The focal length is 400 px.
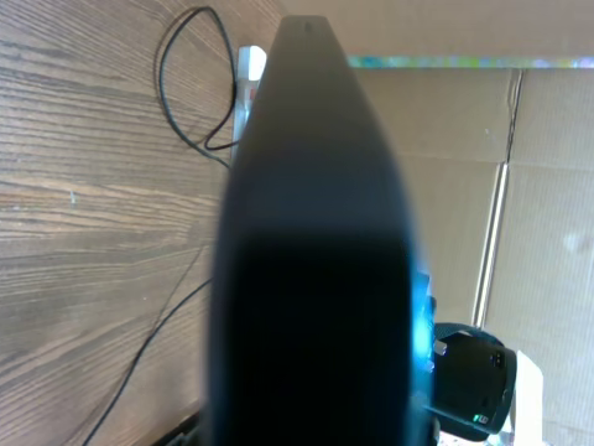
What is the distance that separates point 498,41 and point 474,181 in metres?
0.298

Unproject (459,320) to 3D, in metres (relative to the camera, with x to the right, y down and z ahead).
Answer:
(0.382, 0.229, 0.961)

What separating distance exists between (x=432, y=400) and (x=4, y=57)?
41.7cm

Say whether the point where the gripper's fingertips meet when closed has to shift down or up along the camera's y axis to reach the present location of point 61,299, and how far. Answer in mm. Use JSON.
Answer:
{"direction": "down", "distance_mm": 44}

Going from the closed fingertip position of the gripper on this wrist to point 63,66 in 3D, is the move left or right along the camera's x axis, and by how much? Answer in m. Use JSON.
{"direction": "left", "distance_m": 0.214}

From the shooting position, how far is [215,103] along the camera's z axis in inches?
23.74

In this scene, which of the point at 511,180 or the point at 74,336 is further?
the point at 511,180

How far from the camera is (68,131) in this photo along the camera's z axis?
38.0 cm

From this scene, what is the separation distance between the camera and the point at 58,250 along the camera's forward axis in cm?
38.8

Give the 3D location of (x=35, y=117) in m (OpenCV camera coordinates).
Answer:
(-0.234, -0.095, 0.347)

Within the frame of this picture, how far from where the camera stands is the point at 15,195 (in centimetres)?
34.0

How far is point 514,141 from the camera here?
921mm

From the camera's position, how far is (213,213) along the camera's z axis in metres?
0.640

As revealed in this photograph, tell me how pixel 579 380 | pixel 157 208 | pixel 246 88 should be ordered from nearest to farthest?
pixel 157 208 → pixel 246 88 → pixel 579 380

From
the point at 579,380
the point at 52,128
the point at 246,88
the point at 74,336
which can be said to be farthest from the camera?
the point at 579,380

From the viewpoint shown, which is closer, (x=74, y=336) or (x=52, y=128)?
(x=52, y=128)

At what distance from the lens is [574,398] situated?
2.880 ft

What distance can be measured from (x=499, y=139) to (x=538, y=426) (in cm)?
64.4

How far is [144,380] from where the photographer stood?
536 millimetres

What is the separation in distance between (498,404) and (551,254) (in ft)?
2.549

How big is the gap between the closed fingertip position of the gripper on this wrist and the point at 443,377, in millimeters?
204

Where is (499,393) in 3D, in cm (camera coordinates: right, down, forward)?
(12.3, 10.3, 24.8)

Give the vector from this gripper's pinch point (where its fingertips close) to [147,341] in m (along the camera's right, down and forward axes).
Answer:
(-0.197, 0.126, 0.439)

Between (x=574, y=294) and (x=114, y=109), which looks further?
(x=574, y=294)

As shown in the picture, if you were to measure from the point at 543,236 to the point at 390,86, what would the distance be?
0.497 meters

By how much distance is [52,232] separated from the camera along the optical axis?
1.244 feet

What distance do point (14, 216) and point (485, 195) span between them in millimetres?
910
